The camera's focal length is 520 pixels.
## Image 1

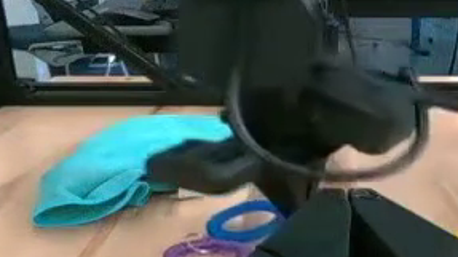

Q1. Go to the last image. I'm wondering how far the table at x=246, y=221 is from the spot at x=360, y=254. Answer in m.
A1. around 0.337m

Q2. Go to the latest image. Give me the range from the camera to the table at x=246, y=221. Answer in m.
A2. around 0.421m

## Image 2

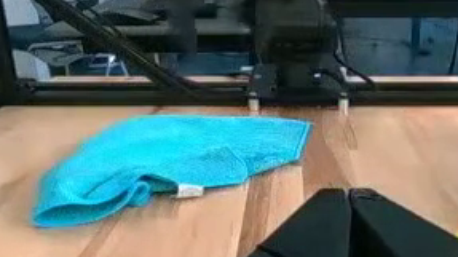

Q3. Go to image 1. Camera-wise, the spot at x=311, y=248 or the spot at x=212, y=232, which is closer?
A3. the spot at x=311, y=248

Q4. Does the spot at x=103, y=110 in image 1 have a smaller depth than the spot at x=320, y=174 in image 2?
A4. nope

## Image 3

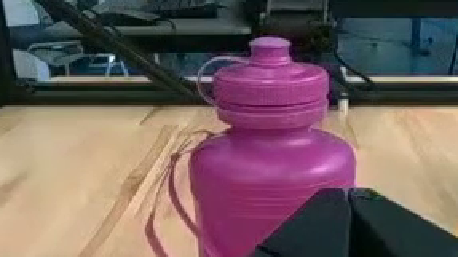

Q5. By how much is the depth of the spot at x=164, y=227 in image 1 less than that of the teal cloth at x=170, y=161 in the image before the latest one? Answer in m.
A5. 0.075m

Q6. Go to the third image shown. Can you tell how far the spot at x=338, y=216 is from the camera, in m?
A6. around 0.088m

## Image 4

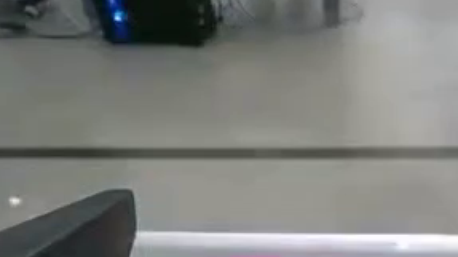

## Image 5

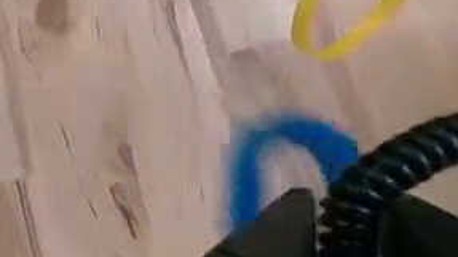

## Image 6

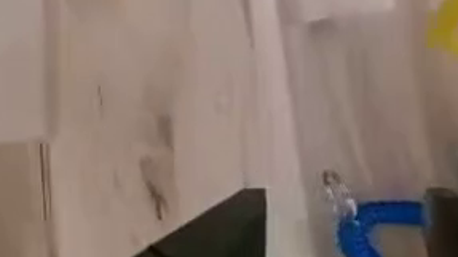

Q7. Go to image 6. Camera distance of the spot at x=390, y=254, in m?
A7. around 0.178m

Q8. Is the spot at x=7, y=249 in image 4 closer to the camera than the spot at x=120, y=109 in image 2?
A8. yep

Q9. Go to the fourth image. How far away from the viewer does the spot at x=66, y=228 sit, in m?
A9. around 0.086m

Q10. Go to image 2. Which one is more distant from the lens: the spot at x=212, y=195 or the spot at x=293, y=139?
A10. the spot at x=293, y=139

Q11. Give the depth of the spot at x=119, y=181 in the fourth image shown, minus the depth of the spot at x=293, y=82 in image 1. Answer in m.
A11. 1.562m

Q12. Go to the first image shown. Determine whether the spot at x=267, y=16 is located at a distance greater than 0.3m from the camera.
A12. nope

